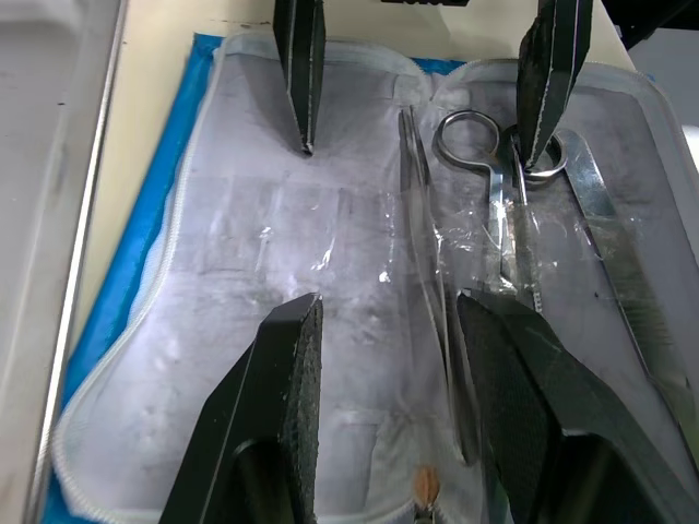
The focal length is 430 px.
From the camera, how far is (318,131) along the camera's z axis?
146 mm

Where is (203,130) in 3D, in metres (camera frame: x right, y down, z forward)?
(-0.049, -0.044, 0.141)

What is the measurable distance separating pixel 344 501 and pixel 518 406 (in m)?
0.05

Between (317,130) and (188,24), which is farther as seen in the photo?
(188,24)

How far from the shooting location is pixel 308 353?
8.1 centimetres

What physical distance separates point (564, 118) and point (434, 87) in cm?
4.8

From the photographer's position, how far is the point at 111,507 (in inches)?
3.42

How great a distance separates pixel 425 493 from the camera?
92 mm

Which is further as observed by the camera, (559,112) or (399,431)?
(559,112)

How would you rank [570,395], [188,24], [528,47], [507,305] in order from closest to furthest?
1. [570,395]
2. [507,305]
3. [528,47]
4. [188,24]

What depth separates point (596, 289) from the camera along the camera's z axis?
0.12 meters

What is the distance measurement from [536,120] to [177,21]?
0.504 feet

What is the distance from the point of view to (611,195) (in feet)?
0.45

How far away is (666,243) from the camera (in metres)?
0.12

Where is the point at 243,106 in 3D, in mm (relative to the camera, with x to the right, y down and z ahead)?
(-37, -54, 148)

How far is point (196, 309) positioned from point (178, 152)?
0.185ft

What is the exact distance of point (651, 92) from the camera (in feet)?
0.49

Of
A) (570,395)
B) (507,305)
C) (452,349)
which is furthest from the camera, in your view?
(452,349)

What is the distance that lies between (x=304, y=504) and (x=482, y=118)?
0.434 ft

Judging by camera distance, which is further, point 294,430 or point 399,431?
point 399,431

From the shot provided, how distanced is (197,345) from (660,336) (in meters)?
0.12

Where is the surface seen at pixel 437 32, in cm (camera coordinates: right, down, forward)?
(3.9, -10.6, 19.6)

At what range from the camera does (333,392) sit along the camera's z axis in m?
0.10
